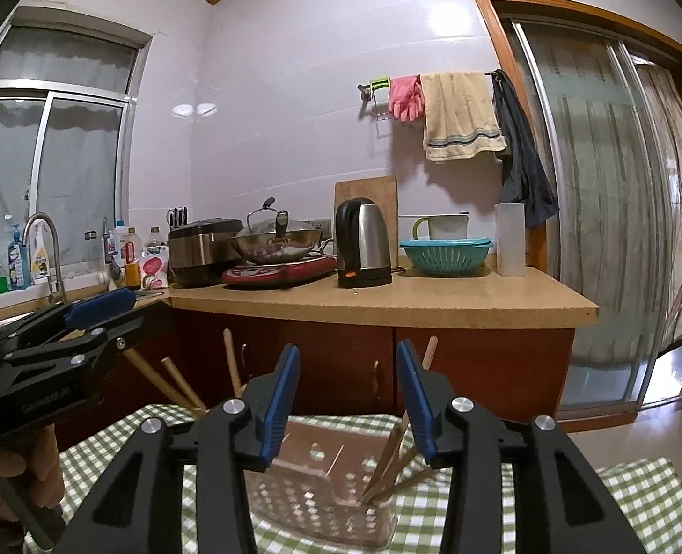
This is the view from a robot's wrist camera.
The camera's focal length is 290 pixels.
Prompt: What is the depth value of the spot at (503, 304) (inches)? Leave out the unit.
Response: 18.7

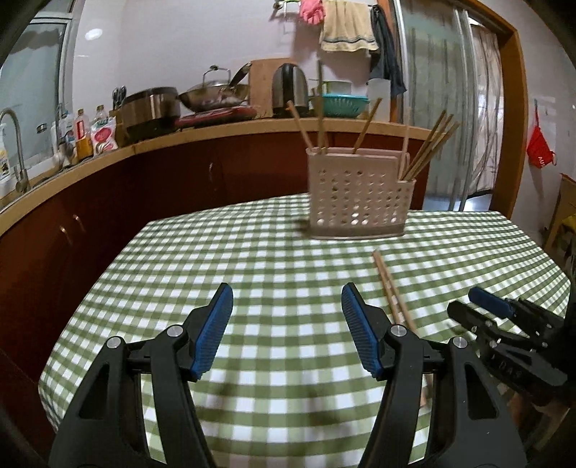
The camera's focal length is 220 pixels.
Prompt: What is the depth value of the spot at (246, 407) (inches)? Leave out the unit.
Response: 5.8

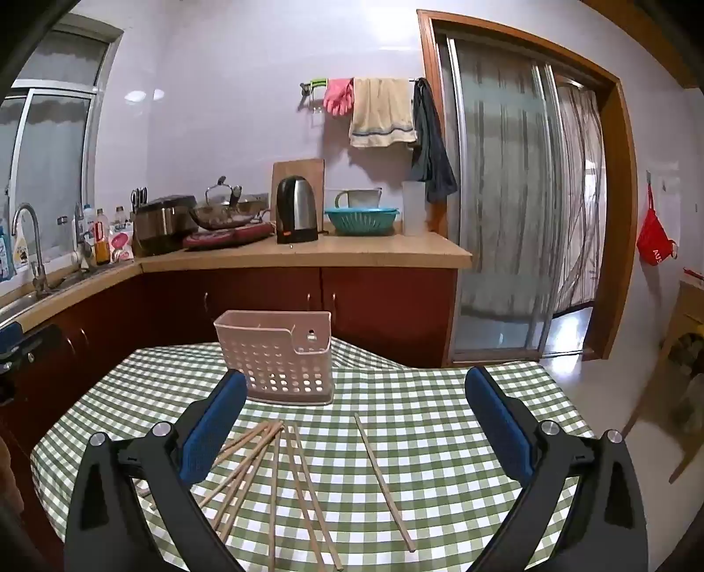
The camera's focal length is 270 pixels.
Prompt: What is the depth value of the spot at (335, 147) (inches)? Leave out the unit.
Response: 44.7

